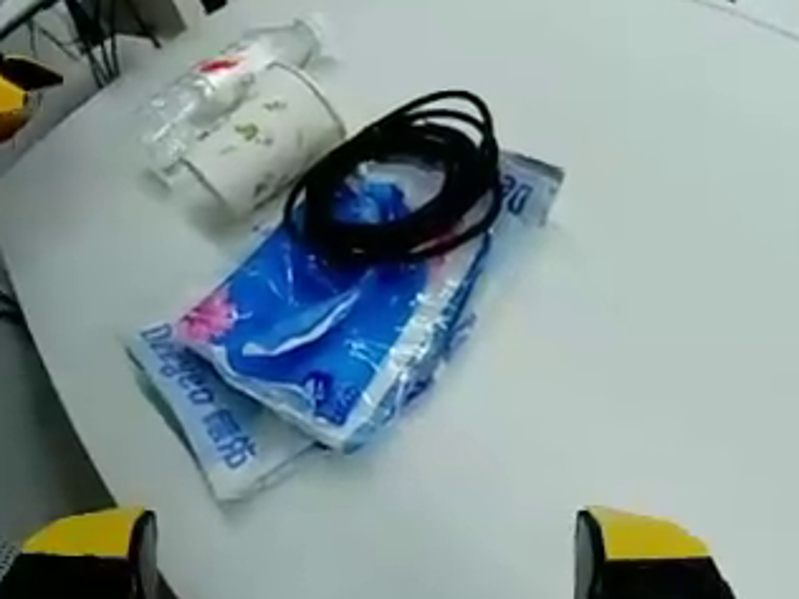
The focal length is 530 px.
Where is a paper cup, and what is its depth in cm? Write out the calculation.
Location: (284, 127)
Endpoints: (209, 191), (319, 91)
Span in the image = √((319 - 209)² + (191 - 91)²) = 149 px
Actual span ≈ 8.4 cm
Distance from the camera = focal length · actual span / span in the image = 530 · 8.4 / 149 = 29.9 cm
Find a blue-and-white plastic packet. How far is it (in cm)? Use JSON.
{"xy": [238, 443], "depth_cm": 21.3}
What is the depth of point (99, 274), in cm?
32.9
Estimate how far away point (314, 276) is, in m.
0.250
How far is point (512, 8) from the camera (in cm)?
40.1
